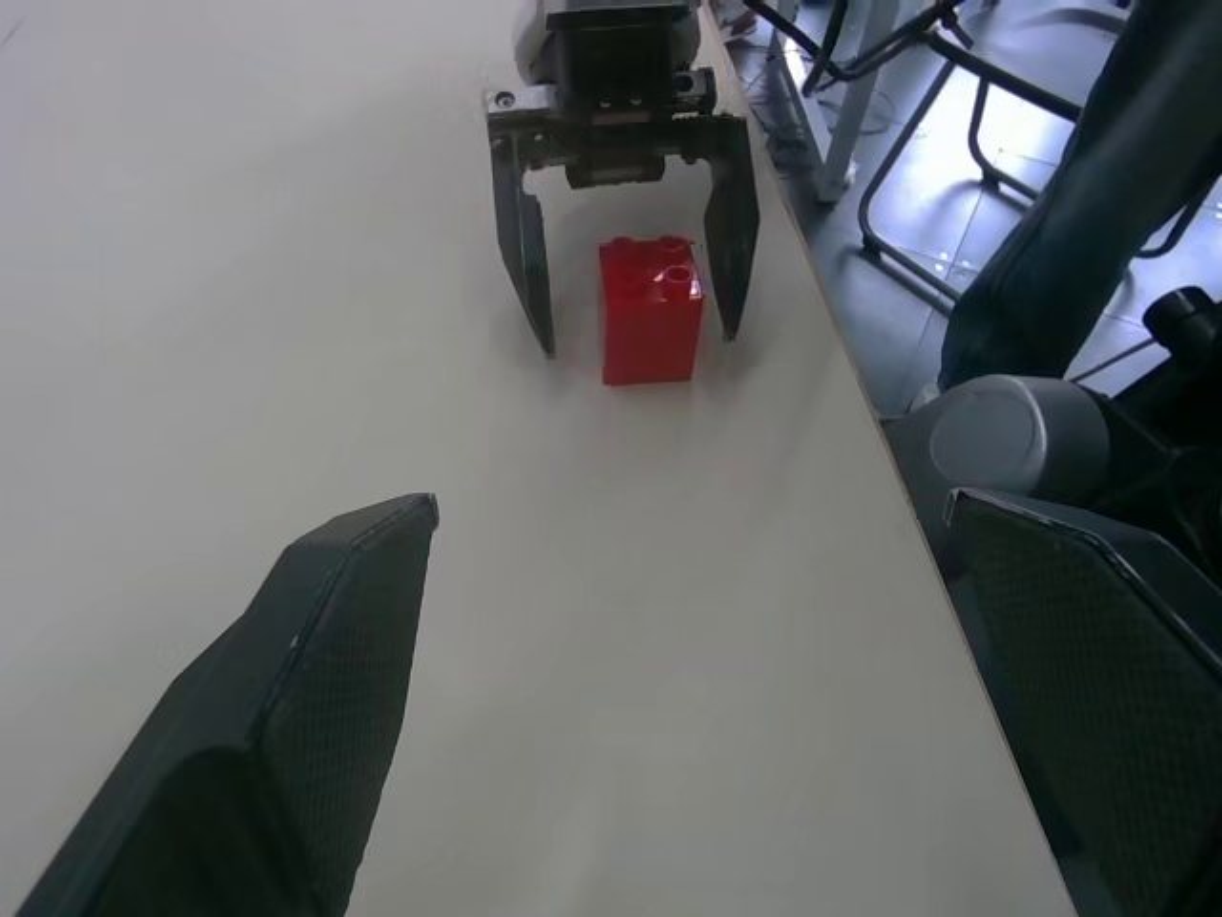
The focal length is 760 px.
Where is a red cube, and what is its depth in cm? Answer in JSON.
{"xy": [648, 312], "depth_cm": 23.7}
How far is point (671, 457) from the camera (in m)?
0.242
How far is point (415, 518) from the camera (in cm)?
9.2
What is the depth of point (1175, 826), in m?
0.063
